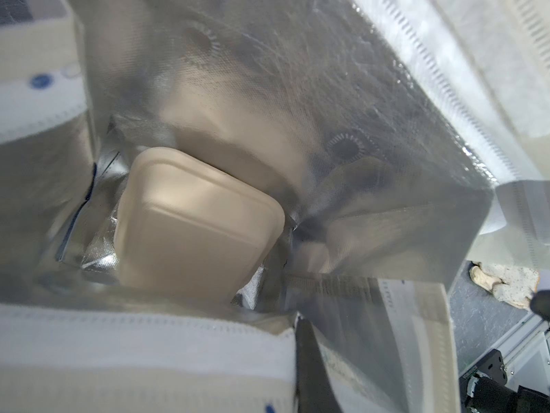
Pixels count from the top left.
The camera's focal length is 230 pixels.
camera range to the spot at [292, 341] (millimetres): 75
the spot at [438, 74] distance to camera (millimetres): 67
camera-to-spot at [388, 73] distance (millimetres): 75
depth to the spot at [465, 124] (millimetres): 73
